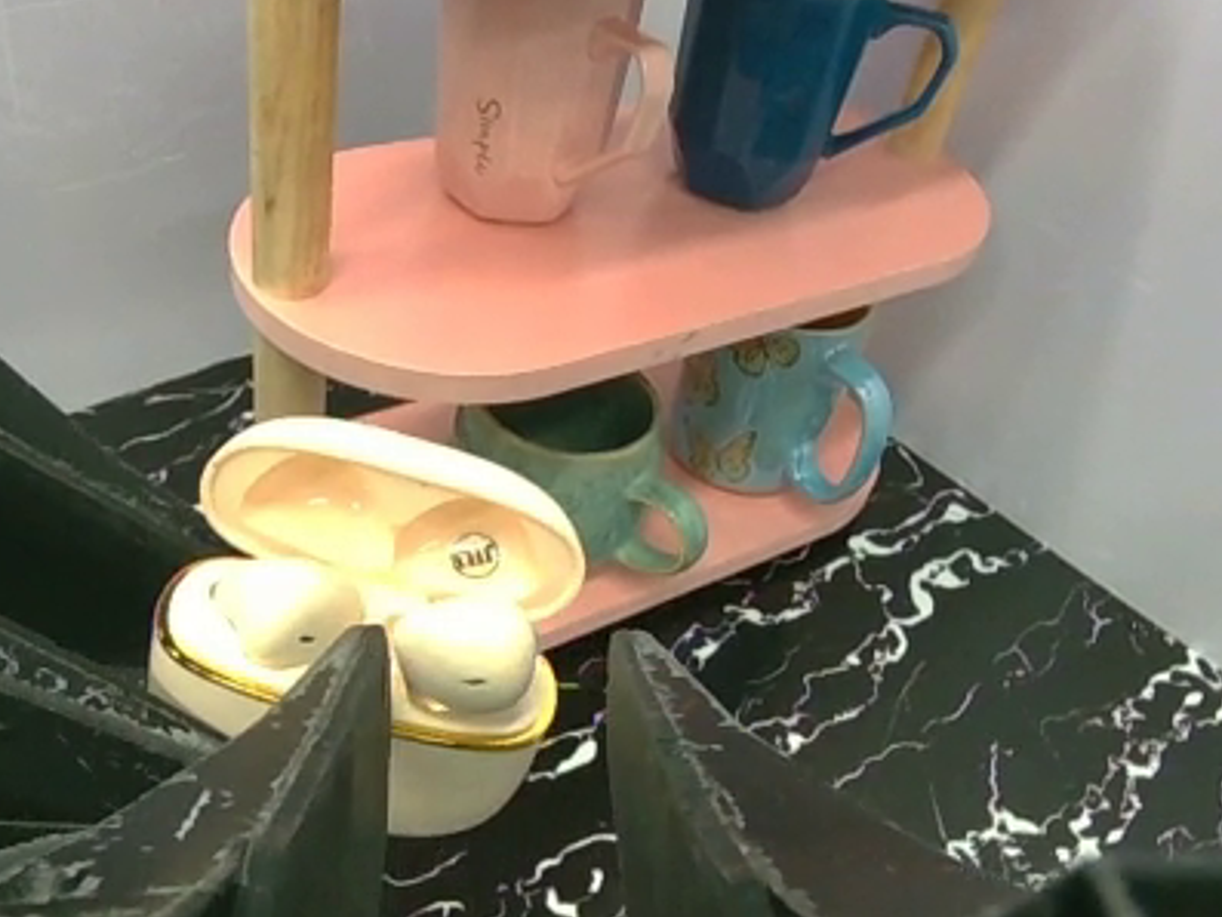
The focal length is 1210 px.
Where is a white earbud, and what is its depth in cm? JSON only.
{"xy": [284, 607], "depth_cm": 15.0}
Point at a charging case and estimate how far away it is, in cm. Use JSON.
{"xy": [420, 518], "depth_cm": 16.3}
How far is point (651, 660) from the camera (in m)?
0.13
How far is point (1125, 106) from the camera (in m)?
0.59
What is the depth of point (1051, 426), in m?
0.69
